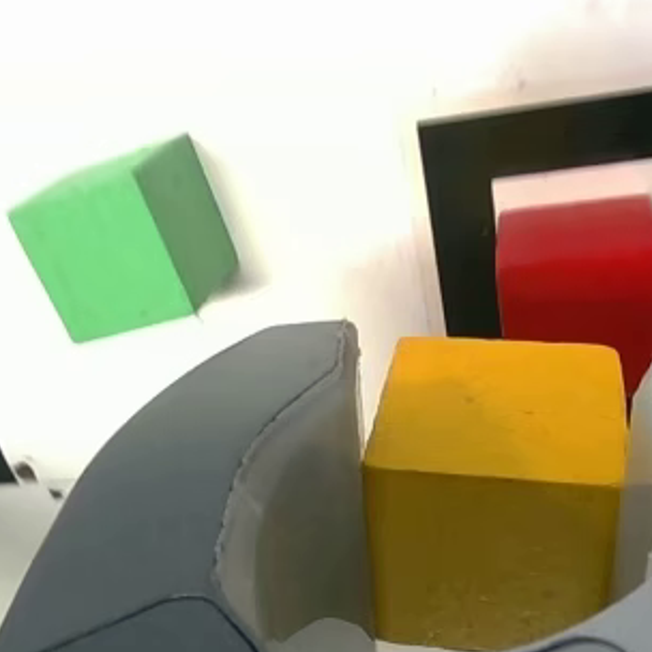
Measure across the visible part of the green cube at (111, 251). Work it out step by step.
Physical size ~ 5.3 cm
Edge pixels: (40, 280), (218, 209)
Size in pixels = sqrt((218 - 40)**2 + (280 - 209)**2) = 192 px
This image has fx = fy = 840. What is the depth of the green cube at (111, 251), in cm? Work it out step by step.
Distance = focal length * physical size / size in pixels = 840 * 5.3 / 192 = 23.2 cm
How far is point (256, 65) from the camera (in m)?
0.222
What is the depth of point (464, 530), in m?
0.118
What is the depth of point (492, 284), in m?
0.244
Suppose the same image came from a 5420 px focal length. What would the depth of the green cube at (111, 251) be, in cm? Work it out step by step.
Distance = focal length * physical size / size in pixels = 5420 * 5.3 / 192 = 149.6 cm
